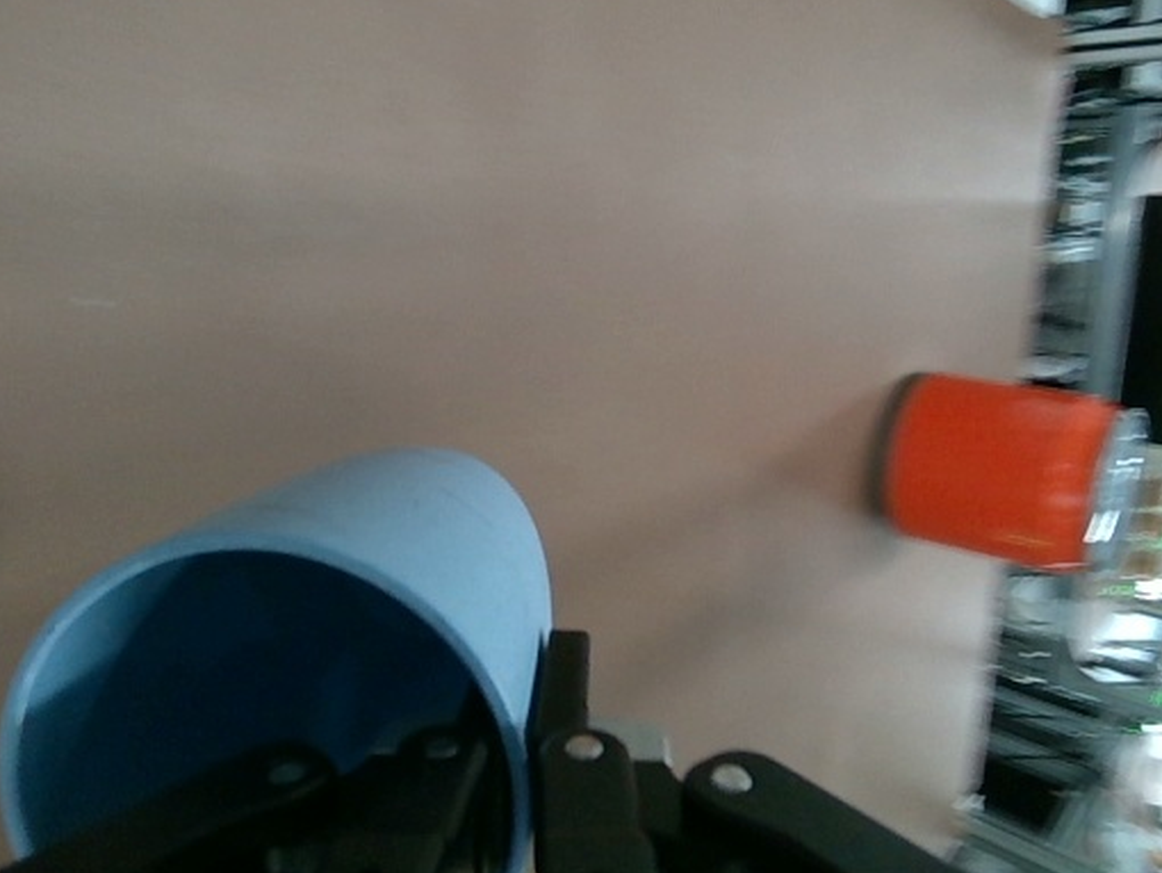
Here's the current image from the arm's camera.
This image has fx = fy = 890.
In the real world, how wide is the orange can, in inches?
6.5
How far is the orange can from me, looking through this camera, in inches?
32.1
